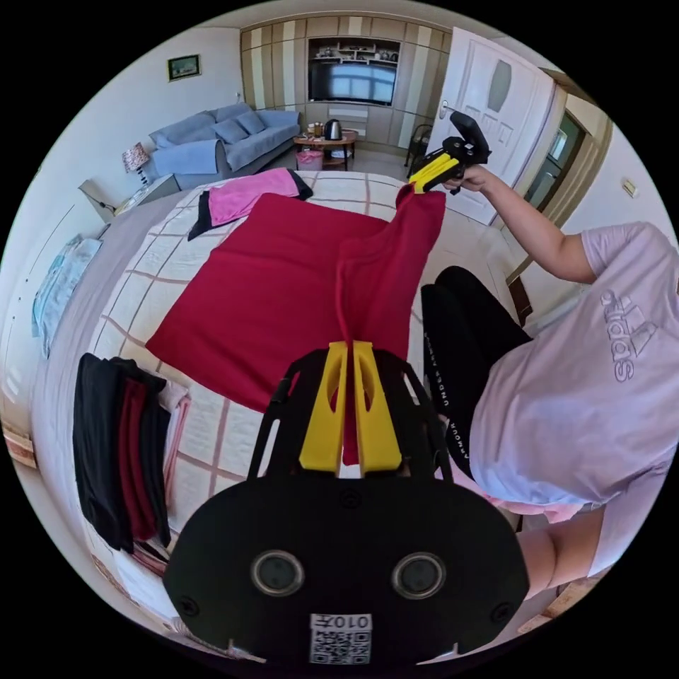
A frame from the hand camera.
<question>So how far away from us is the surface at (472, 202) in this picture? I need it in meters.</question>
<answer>1.521 meters.</answer>
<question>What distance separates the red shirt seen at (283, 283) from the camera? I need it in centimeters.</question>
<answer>40.3 centimeters.</answer>
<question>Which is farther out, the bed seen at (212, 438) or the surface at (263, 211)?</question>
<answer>The surface at (263, 211).</answer>
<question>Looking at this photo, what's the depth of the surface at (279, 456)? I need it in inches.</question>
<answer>2.5 inches.</answer>
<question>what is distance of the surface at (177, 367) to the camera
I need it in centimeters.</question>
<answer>32.4 centimeters.</answer>
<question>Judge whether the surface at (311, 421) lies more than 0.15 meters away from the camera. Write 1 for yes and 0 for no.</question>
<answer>0</answer>
